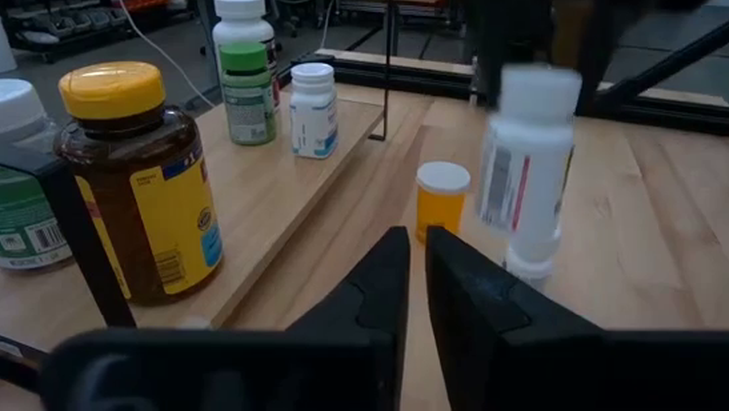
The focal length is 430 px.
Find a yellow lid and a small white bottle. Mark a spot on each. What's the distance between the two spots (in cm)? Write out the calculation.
Yellow lid: at (109, 90), depth ≈ 20.8 cm
Small white bottle: at (315, 92), depth ≈ 39.6 cm
Difference across the image ≈ 7.8 cm
Depth difference = 39.6 − 20.8 = 18.8 cm
Straight-line distance = √(difference across the image² + depth difference²) = √(7.8² + 18.8²) = 20.4 cm
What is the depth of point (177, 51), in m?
3.352
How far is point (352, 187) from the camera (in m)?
0.474
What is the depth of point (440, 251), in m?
0.090
